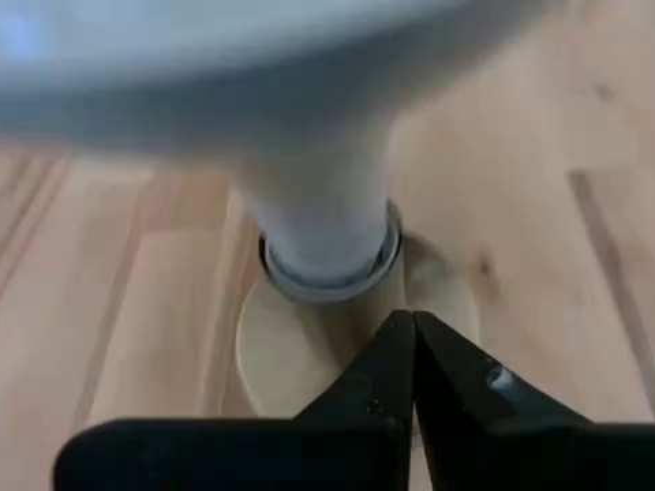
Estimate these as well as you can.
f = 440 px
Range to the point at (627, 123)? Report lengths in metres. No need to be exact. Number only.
0.22
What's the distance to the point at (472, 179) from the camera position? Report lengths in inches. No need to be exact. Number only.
9
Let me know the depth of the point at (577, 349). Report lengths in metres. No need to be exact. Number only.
0.16
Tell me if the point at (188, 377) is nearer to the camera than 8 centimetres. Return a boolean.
false
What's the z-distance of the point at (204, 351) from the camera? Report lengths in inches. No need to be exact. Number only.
8
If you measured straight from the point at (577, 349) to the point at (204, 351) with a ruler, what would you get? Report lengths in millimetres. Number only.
154
